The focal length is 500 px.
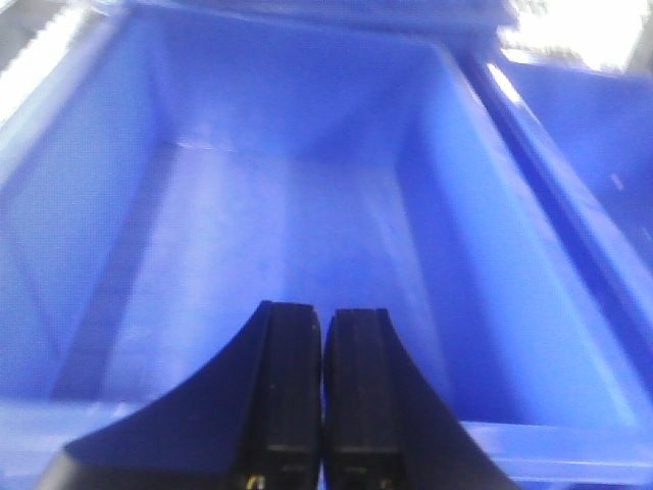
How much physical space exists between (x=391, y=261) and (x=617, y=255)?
0.812ft

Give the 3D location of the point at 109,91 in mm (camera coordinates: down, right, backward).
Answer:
(-117, -183, -454)

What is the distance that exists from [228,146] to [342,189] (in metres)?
0.157

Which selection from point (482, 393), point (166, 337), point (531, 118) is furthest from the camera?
point (531, 118)

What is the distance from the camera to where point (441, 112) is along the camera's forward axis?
0.519 meters

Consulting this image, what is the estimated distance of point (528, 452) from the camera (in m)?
0.208

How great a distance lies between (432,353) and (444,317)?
1.31 inches

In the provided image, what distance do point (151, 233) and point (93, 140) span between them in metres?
0.121

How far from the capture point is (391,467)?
0.068m

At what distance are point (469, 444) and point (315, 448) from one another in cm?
2.2

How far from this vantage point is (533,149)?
41.1 cm

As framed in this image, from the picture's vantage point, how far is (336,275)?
0.506 meters

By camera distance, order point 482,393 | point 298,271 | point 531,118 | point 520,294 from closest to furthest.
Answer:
point 520,294 < point 482,393 < point 531,118 < point 298,271

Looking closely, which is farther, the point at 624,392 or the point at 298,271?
the point at 298,271

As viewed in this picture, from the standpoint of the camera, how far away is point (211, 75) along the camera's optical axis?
57.6 centimetres

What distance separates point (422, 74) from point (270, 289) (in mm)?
304

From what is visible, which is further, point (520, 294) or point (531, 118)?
point (531, 118)

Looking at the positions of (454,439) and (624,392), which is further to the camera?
(624,392)

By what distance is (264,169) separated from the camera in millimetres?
625

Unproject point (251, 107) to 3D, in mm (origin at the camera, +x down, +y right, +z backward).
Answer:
(-137, -75, -606)

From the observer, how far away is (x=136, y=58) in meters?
0.528

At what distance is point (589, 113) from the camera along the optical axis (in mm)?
587

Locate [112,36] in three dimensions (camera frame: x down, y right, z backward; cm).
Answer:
(-16.9, -18.3, -46.2)
